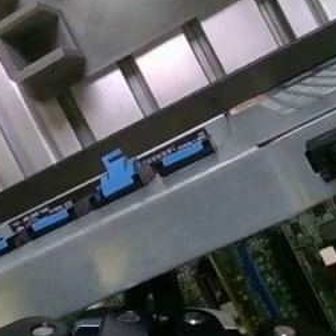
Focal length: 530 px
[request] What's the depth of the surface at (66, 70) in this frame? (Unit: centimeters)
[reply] roughly 26.9 centimeters
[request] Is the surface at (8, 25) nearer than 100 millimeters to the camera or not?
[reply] nope
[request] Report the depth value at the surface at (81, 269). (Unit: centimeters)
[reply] roughly 12.1 centimeters
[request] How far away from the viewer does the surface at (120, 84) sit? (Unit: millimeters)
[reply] roughly 286 millimeters
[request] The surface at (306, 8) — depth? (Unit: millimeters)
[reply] roughly 272 millimeters
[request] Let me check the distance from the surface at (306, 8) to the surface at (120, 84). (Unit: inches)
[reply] roughly 4.1 inches
